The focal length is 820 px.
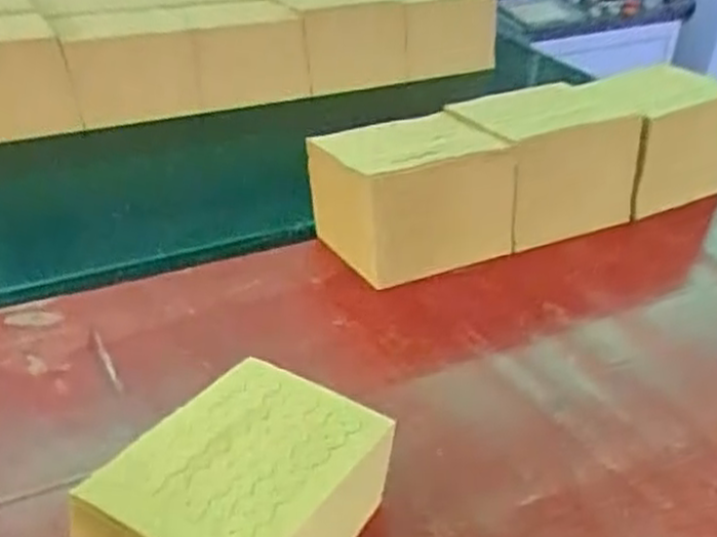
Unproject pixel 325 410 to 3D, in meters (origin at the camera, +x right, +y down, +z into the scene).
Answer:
(-0.021, 0.090, 0.520)

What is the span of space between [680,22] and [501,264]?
7.024 ft

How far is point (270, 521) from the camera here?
0.436 m

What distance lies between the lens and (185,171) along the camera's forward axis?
1021mm

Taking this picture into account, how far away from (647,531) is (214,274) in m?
0.420

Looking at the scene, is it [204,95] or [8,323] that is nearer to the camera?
[8,323]

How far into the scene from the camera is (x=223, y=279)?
29.70 inches

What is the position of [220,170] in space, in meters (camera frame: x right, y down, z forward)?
(-0.172, -0.122, 1.014)

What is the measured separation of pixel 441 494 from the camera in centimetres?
55.4

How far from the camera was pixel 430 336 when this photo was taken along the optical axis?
2.281 feet

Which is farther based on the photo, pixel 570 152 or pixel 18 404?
pixel 570 152

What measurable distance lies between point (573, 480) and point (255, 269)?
34.2 centimetres

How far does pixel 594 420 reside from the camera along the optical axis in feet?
2.091

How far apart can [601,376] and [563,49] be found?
1.795 m

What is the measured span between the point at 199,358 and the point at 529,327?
298 millimetres

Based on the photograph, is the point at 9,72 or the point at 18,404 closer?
the point at 18,404

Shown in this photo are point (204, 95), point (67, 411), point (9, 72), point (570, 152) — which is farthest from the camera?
point (204, 95)

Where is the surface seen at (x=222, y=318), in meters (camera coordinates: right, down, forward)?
(-0.119, 0.043, 0.710)

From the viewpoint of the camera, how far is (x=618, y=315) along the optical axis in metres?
0.780

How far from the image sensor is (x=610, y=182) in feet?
2.917

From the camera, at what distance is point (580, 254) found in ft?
2.802

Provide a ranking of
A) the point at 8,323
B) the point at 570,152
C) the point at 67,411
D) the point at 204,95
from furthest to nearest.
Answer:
the point at 204,95
the point at 570,152
the point at 8,323
the point at 67,411

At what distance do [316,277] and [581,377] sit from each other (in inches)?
9.68
